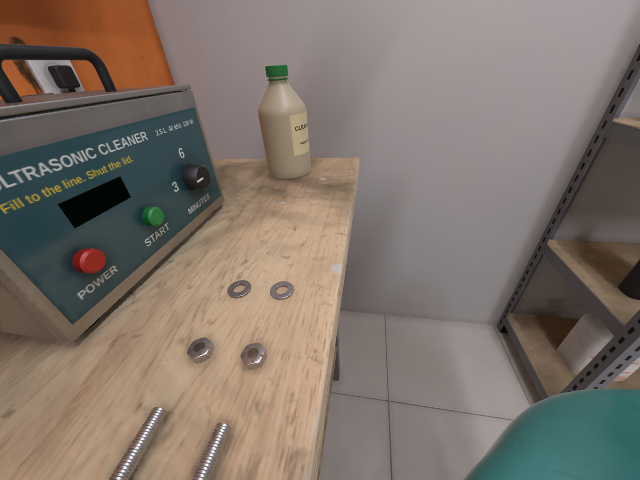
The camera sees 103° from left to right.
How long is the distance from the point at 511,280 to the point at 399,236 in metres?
0.505

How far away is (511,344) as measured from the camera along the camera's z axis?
112.8 centimetres

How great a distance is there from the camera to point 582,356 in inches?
34.19

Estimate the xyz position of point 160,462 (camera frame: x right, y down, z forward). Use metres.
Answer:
(-0.094, 0.131, 0.150)

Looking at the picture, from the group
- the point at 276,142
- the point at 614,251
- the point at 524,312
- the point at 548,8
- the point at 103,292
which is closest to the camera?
the point at 103,292

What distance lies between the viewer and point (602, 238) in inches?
35.15

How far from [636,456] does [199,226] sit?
455 mm

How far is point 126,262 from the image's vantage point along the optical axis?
25.6 cm

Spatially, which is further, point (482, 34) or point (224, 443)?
point (482, 34)

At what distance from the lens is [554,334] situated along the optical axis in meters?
1.045

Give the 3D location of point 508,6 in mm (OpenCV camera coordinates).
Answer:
(455, -563, 617)

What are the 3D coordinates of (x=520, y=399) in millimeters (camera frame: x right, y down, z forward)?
(743, 591, 947)

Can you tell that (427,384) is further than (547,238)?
Yes

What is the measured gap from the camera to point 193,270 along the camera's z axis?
29.6 centimetres

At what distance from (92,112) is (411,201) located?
892mm

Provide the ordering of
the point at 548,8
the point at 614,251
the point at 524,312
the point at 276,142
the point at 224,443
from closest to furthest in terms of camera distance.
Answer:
the point at 224,443 → the point at 276,142 → the point at 548,8 → the point at 614,251 → the point at 524,312

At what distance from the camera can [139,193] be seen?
0.267 m

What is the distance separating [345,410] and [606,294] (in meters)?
0.882

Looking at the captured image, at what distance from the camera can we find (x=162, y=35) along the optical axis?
77.5 centimetres

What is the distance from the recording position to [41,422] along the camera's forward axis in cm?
17.2

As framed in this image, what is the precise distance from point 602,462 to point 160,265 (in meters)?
0.402

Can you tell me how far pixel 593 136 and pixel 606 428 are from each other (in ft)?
3.021

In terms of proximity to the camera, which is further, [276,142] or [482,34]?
[482,34]
